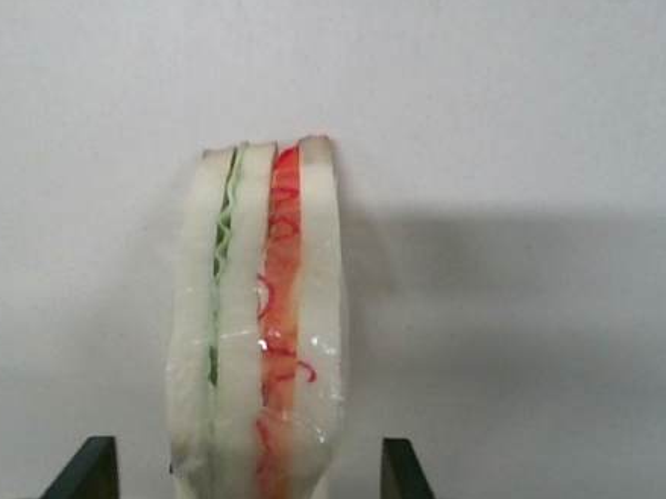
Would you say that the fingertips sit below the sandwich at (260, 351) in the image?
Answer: Yes.
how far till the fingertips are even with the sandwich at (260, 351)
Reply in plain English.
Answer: Only counting the approach direction, the sandwich at (260, 351) is forward of the fingertip plane by 0.8 cm.
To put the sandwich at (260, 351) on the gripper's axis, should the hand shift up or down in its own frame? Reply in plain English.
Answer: To aim directly at the sandwich at (260, 351), the end effector must shift, in its own frame, up.
